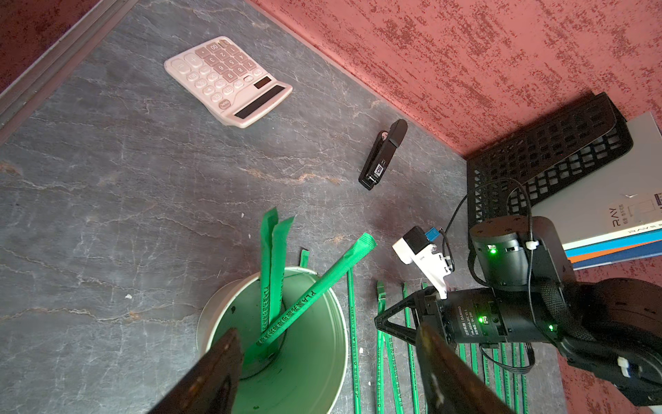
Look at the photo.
Operator: If a conveyor moved the black stapler sideways until it reached the gripper, would it carry the black stapler left or right in the camera image?
Robot: Left
Operator: To crop the straw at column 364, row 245 out of the photo while keeping the black stapler, which edge should you trim from: bottom or top?
Robot: Bottom
Operator: In pixel coordinates with the origin at the top-left and y increasing downward, which has the smaller y value: the black stapler or the straw?
Robot: The black stapler
Operator: From the camera's view, to sweep the black stapler away from the gripper, do you sweep to the left?
Robot: No
